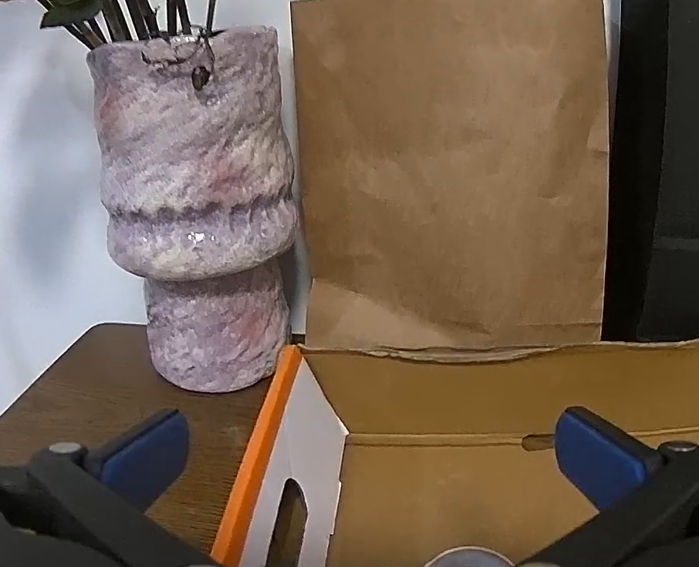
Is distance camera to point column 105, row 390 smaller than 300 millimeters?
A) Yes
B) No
B
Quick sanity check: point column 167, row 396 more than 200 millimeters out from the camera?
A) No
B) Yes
B
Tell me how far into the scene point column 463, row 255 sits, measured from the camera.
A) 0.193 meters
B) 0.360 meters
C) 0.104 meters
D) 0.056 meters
B
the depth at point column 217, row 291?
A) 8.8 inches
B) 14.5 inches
B
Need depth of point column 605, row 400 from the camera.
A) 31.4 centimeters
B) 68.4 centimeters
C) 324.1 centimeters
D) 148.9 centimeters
A
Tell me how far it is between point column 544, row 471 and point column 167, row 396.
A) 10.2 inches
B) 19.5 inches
A
